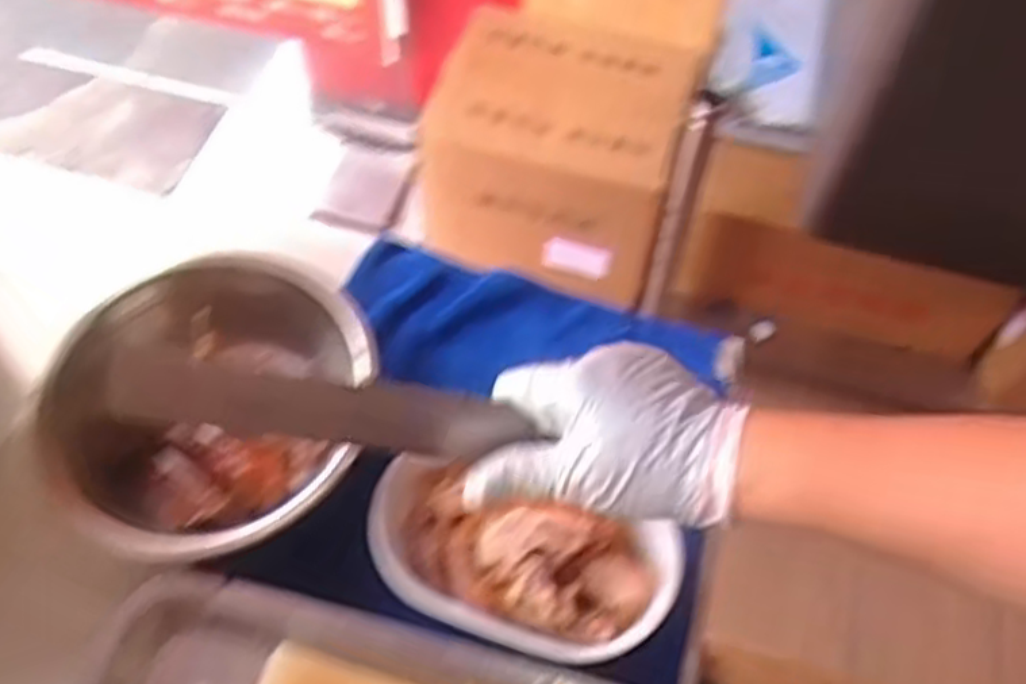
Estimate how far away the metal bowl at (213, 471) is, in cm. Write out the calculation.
Opposite edges: (46, 374), (376, 372)
True size ≈ 19.9 cm
Size in pixels = √((376 − 46)² + (374 − 372)²) = 330 px
Focal length ≈ 920 px
Distance from the camera = focal length × true size / size in pixels = 920 × 19.9 / 330 = 55.5 cm
